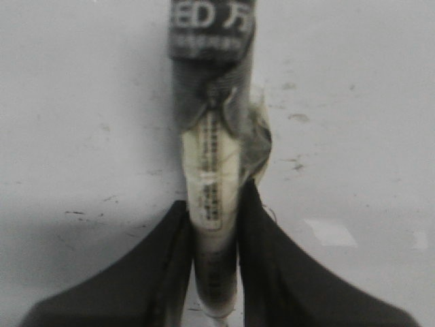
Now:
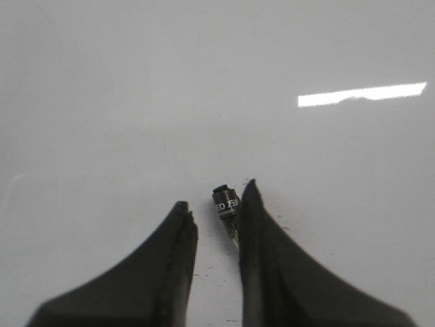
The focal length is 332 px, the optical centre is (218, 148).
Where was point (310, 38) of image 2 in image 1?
out of view
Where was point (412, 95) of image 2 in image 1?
out of view
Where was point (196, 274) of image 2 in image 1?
[83, 209]
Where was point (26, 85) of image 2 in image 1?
out of view
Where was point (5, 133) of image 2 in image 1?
out of view
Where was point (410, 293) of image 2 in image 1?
out of view
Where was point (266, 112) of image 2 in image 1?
out of view
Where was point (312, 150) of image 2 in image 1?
out of view
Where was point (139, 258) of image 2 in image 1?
on the gripper
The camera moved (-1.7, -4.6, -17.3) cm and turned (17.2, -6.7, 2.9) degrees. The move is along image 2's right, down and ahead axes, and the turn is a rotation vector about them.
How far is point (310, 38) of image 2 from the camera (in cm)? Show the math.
In image 1: out of view, so can't triangulate
Depth ≈ 26.8 cm
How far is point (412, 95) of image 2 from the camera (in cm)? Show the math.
In image 1: out of view, so can't triangulate
Depth ≈ 25.9 cm
